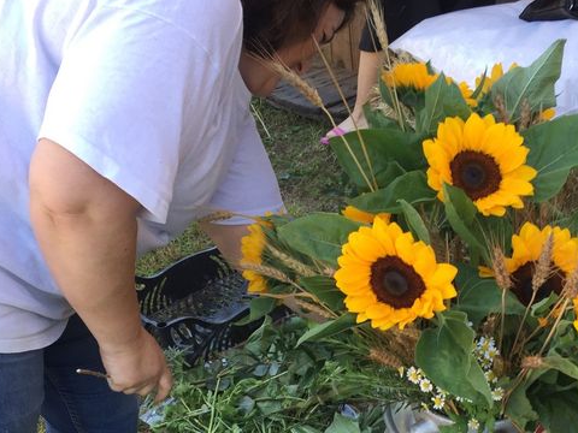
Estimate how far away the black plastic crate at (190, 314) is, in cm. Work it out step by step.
Edge pixels: (145, 327), (246, 283)
Physical span ≈ 26.2 cm
Span in pixels = √((246 - 145)² + (327 - 283)²) = 110 px
Focal length ≈ 810 px
Distance = focal length × physical span / span in pixels = 810 × 26.2 / 110 = 192.9 cm
